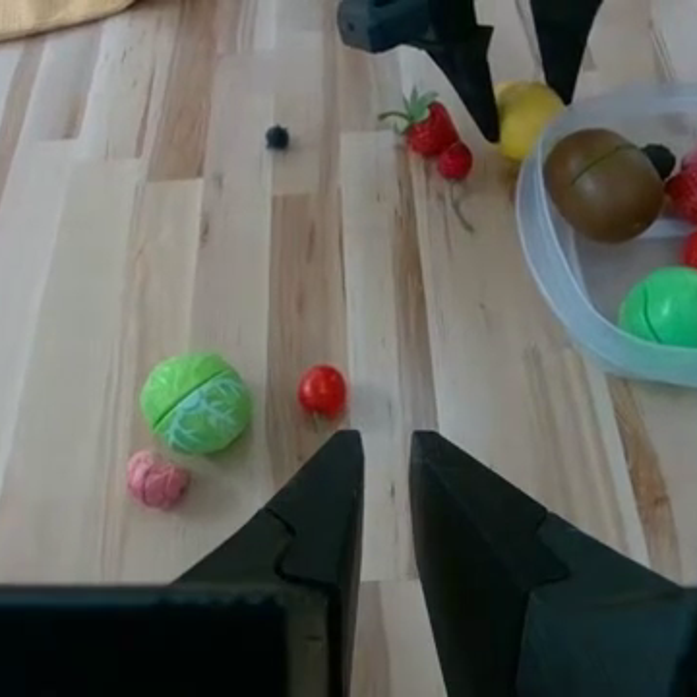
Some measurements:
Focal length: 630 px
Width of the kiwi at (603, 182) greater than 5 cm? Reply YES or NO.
YES
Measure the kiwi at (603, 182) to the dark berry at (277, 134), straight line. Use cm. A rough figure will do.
20 cm
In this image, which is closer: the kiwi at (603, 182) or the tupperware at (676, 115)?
the kiwi
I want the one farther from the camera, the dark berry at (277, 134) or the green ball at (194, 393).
the dark berry
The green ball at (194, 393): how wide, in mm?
49 mm
